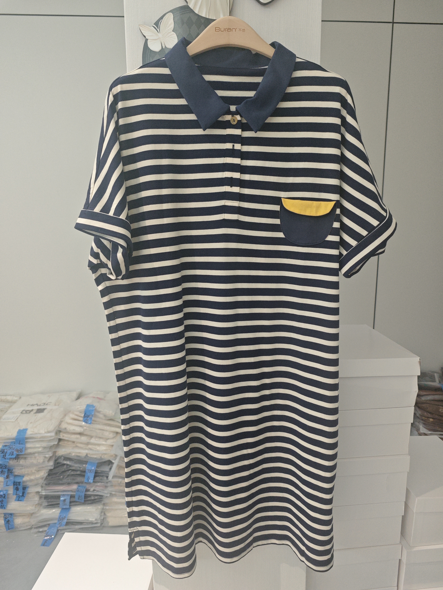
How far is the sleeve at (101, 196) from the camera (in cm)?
74.0
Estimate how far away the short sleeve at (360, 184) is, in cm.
74.5
